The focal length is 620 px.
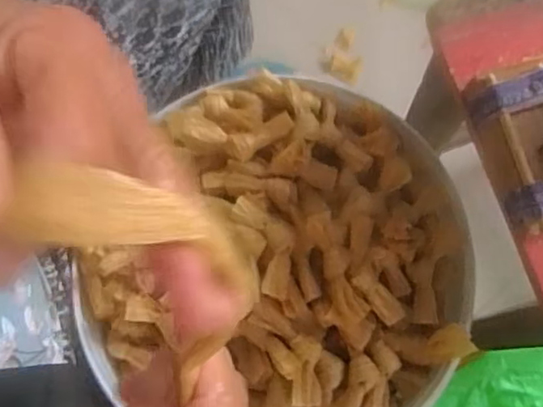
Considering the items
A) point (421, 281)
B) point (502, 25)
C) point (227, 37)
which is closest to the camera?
point (502, 25)

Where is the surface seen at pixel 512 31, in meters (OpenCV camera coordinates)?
(0.138, -0.098, 0.344)

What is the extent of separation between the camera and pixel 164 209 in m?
0.174

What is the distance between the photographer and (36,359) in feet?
1.091

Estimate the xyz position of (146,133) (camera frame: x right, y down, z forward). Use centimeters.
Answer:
(-3.8, -2.2, 19.0)

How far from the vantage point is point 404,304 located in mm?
425

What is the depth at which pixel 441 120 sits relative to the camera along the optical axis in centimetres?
48.7

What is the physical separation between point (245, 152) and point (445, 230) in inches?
6.02

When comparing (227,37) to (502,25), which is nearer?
(502,25)

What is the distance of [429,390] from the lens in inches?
16.58

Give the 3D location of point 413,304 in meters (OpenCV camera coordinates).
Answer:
(0.099, 0.070, 0.427)

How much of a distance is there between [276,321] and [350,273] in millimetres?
58

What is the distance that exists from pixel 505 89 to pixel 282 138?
171 millimetres

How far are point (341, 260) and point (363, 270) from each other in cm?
1.9

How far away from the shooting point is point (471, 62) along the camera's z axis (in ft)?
1.110

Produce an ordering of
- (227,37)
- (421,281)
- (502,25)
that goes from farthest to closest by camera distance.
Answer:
(227,37) → (421,281) → (502,25)

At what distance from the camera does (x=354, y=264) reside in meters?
0.406

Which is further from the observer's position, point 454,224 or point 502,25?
point 454,224

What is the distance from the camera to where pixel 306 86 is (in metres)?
0.468

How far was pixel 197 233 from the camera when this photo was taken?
17.6 centimetres

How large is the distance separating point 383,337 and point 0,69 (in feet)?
1.034

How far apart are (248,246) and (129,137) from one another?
0.227 meters
